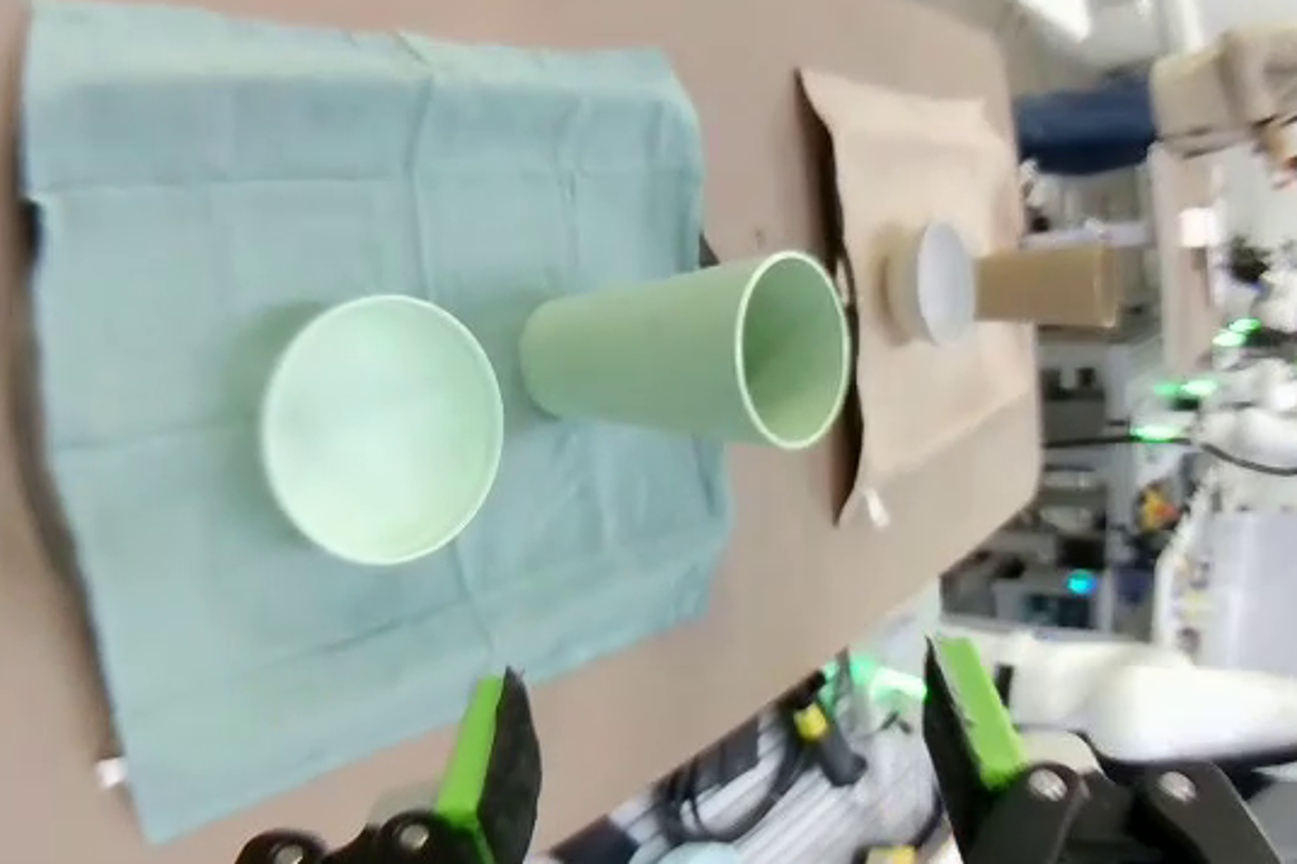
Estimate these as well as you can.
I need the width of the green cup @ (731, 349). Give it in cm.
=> 7.2 centimetres
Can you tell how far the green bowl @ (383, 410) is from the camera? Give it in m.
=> 0.400 metres
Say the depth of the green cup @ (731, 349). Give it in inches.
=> 14.3 inches
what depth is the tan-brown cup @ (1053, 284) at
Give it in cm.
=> 76.4 centimetres
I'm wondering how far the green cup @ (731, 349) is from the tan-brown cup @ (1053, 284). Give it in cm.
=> 53.4 centimetres
